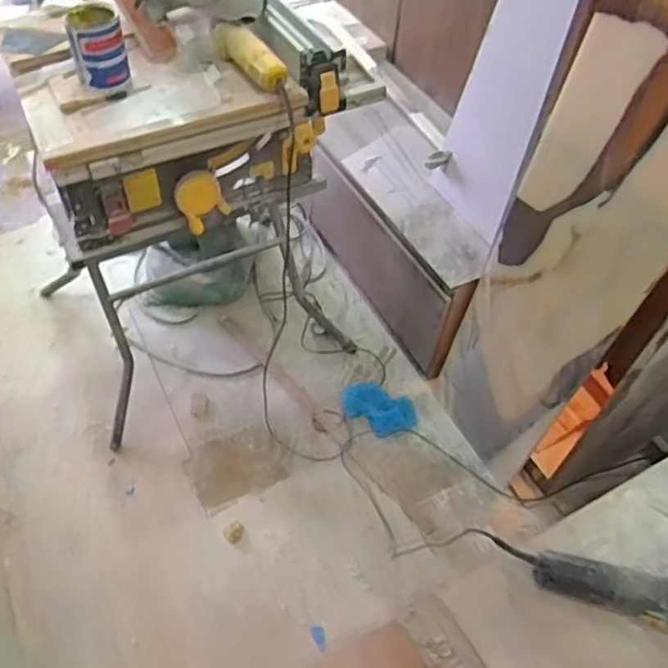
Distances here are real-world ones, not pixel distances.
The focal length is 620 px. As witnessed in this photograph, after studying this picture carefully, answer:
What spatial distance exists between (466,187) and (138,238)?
2.669ft

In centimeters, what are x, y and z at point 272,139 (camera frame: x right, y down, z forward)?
(-14.5, -43.4, 140.8)

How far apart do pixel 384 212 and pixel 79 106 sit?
2.639ft

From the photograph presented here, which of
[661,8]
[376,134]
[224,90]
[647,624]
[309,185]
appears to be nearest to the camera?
[647,624]

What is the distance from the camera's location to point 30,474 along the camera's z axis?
4.958ft

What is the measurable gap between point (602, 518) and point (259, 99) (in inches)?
35.49

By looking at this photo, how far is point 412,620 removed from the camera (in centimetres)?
136.2

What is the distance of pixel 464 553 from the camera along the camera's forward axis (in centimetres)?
142.9

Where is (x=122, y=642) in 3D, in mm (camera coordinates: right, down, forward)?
(-472, 686, 1297)

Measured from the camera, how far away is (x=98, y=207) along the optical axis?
1.239m

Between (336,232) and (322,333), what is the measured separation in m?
0.336

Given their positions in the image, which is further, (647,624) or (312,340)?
(312,340)

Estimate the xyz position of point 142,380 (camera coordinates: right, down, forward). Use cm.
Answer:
(-55.4, 13.4, 172.6)

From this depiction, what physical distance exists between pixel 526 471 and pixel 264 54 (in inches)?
43.35

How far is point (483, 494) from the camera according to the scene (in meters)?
1.551

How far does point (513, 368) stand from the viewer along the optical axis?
55.67 inches

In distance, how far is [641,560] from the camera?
3.107 feet

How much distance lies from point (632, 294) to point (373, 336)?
833 mm

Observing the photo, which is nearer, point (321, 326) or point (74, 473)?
point (74, 473)

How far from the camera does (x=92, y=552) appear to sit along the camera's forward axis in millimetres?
1411

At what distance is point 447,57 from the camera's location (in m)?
1.850

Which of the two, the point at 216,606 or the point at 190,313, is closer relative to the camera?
the point at 216,606

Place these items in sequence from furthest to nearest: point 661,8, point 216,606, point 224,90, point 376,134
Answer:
point 376,134 > point 216,606 > point 224,90 > point 661,8
